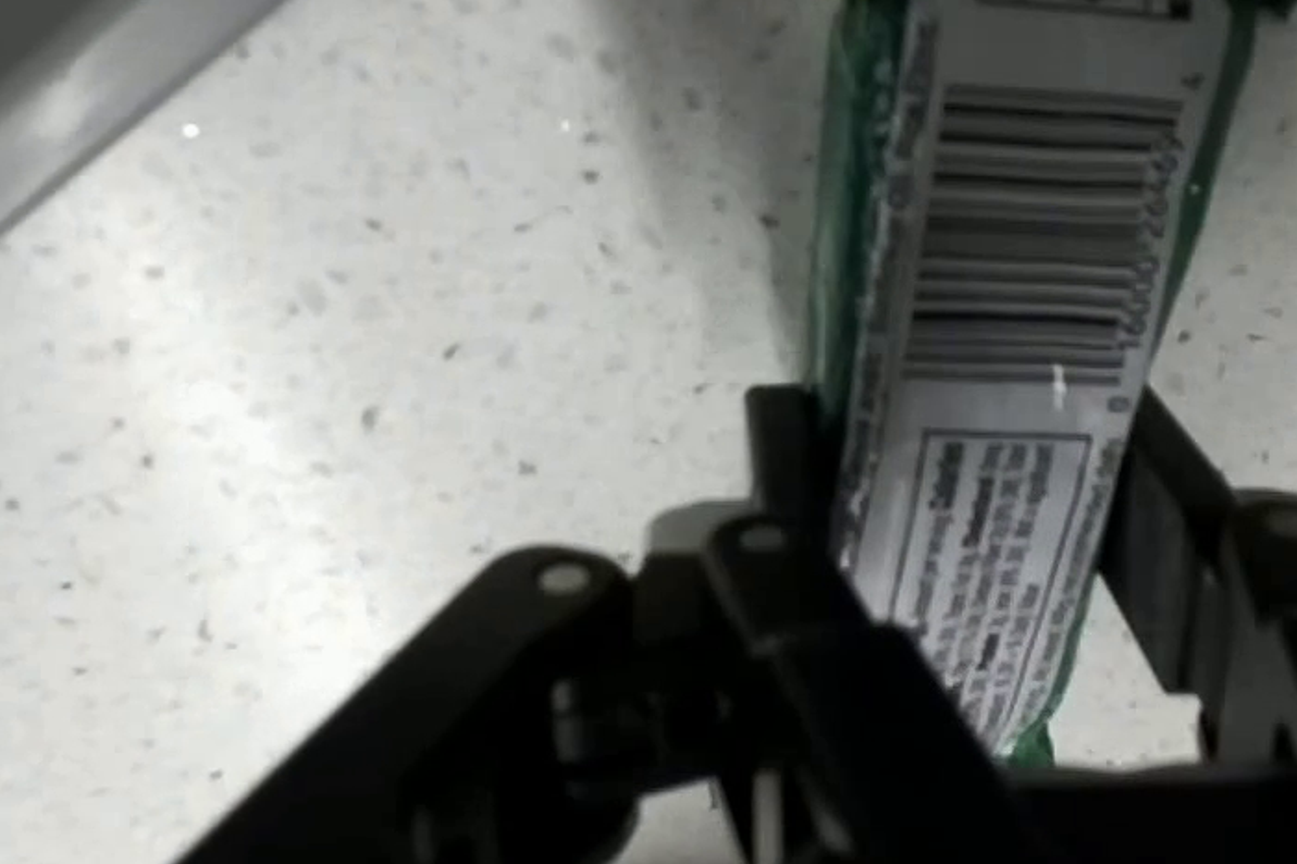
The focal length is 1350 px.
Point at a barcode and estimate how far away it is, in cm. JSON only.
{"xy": [1057, 156], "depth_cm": 13.2}
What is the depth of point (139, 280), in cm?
17.2
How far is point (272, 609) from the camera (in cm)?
19.7
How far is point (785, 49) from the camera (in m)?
0.17
